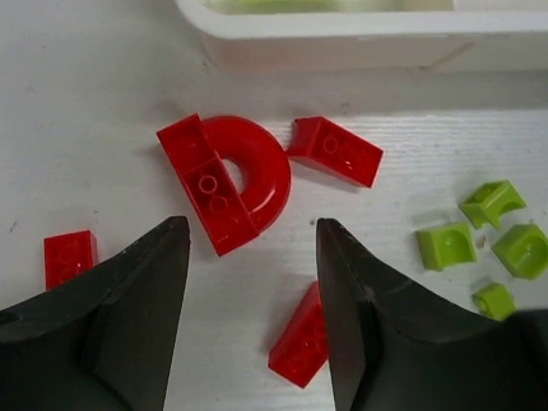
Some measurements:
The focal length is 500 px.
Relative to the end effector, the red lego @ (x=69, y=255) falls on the left.
